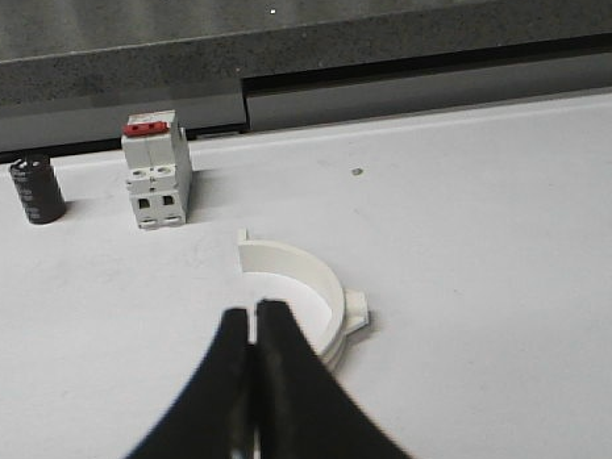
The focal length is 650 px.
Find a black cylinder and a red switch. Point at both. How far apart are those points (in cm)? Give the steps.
Black cylinder: pixel (33, 174), depth ~ 47.9 cm
Red switch: pixel (150, 128), depth ~ 45.6 cm
Difference in the image plane ~ 9.5 cm
Depth difference = 47.9 - 45.6 = 2.3 cm
Total distance = sqrt(difference in the image plane**2 + depth difference**2) = sqrt(9.5**2 + 2.3**2) = 9.8 cm
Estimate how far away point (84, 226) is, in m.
0.48
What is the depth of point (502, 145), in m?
0.51
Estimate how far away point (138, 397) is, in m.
0.34
